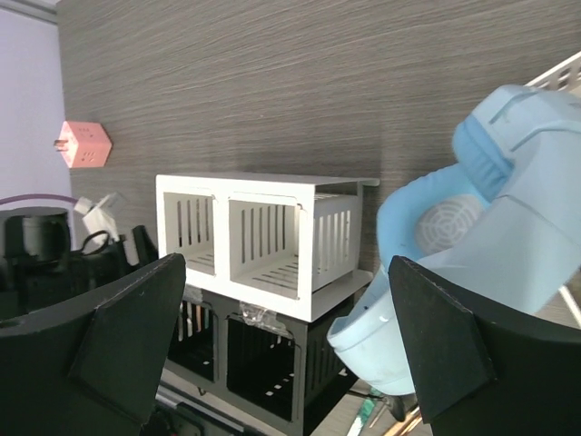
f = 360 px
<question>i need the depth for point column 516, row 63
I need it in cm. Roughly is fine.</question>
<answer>29 cm.</answer>
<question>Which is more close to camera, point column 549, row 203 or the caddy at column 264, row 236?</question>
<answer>Point column 549, row 203.</answer>
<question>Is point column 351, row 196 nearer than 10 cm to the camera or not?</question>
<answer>No.</answer>
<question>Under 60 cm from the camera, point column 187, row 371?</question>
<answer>Yes.</answer>
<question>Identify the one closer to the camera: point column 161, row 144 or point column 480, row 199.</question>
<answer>Point column 480, row 199.</answer>
